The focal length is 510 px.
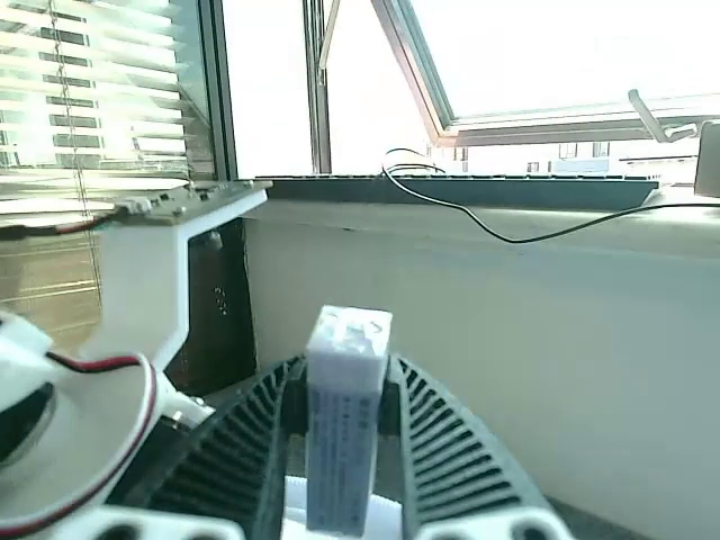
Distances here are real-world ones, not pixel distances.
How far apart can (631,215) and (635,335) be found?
97 millimetres

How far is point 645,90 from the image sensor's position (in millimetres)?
684

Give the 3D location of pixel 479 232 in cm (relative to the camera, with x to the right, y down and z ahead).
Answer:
(8.3, -3.0, 39.6)

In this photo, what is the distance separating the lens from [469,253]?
44.8 cm

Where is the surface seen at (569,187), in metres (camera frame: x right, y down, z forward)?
(0.138, -0.058, 0.356)

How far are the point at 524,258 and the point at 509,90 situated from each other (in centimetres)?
46.4

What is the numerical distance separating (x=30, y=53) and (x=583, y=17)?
0.631 m

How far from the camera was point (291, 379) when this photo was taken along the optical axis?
0.369ft

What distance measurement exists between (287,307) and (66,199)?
0.888ft

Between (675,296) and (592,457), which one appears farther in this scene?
(592,457)

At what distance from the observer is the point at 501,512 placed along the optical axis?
0.259 feet

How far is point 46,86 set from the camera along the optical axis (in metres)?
0.500

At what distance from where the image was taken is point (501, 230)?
38.0 cm

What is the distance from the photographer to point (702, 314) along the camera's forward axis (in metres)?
0.339

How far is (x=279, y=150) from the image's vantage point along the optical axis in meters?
0.661

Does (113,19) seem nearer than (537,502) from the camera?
No

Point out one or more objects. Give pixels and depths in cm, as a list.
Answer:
- small white block eraser (343,440): 12.2 cm

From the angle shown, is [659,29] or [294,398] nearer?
[294,398]
